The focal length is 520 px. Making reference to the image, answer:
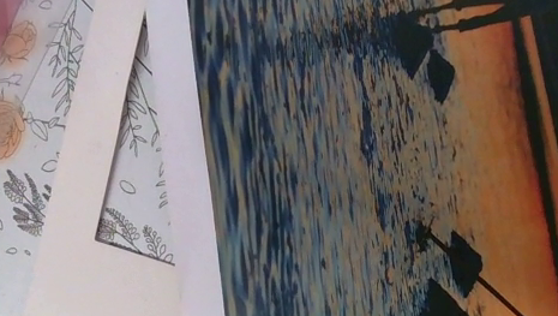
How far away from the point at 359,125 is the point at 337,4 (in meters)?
0.041

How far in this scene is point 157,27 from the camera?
0.195 m

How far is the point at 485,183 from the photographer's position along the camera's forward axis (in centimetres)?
15.8

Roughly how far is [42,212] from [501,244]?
0.542 feet

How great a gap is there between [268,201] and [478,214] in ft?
0.204

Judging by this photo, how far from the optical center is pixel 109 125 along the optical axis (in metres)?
0.195

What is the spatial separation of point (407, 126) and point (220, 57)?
0.220 ft

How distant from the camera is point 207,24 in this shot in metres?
0.188

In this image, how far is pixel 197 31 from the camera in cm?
18.8

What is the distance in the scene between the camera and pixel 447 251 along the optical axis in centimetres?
15.7

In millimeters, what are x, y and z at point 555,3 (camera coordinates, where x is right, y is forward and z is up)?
(75, 160, 43)

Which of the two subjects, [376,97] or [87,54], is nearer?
[376,97]

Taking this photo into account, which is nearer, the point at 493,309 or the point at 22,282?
the point at 493,309

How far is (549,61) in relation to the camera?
0.520 ft

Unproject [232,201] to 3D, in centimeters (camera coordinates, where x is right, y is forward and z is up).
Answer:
(-1.7, 17.6, -1.5)

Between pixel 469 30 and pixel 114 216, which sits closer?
pixel 469 30

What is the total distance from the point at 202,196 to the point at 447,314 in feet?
0.279

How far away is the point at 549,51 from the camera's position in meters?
0.159

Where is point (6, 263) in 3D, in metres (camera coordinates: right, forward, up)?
(-0.116, 0.202, -0.045)

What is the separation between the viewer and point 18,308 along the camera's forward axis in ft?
0.647

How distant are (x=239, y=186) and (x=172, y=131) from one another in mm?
34
